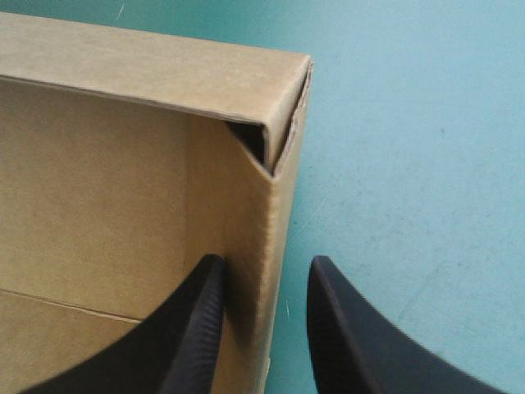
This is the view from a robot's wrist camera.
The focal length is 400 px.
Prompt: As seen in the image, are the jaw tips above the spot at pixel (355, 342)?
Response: yes

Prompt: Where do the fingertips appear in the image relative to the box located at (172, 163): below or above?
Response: below

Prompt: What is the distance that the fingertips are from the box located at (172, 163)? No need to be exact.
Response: 87 millimetres

